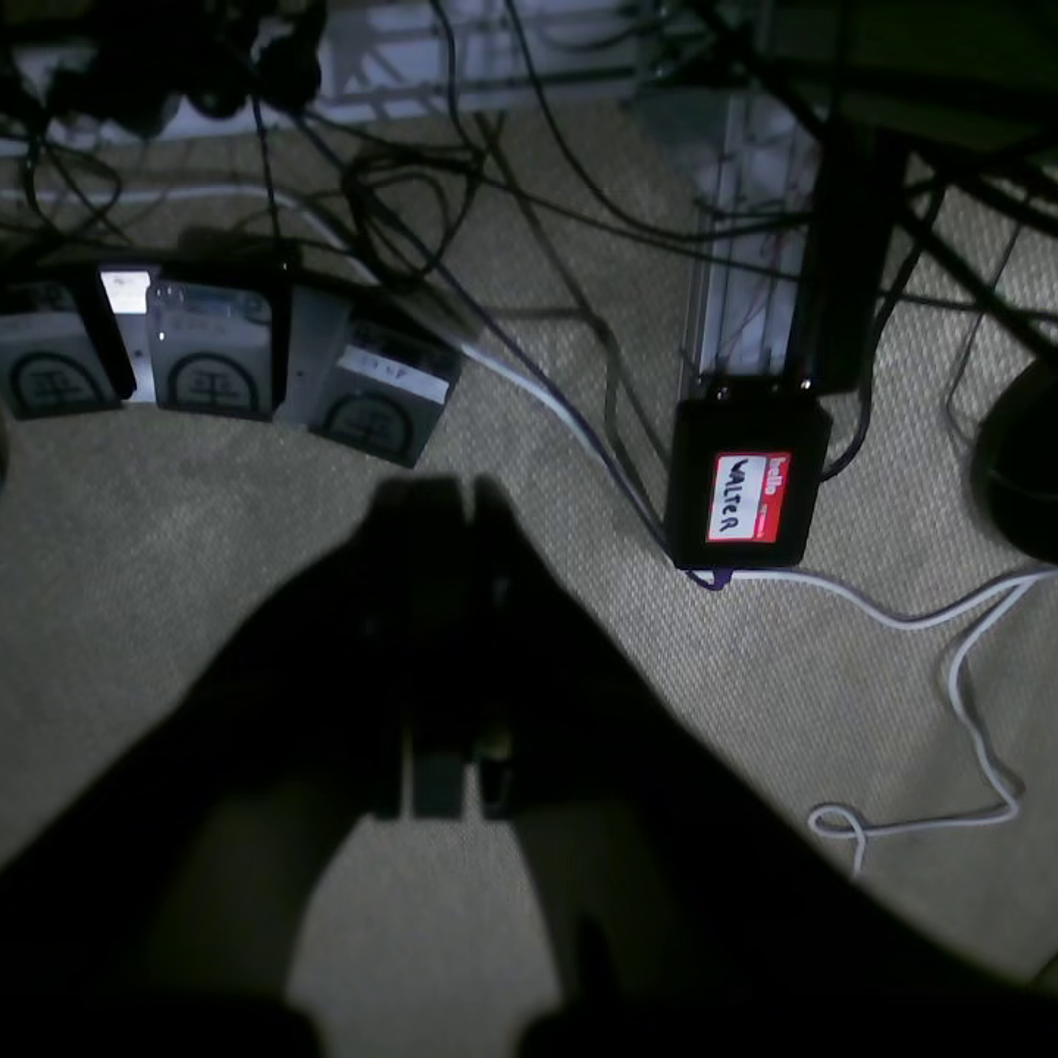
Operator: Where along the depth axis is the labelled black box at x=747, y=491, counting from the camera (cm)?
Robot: 58.7cm
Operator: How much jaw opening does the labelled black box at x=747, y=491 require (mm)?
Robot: 105mm
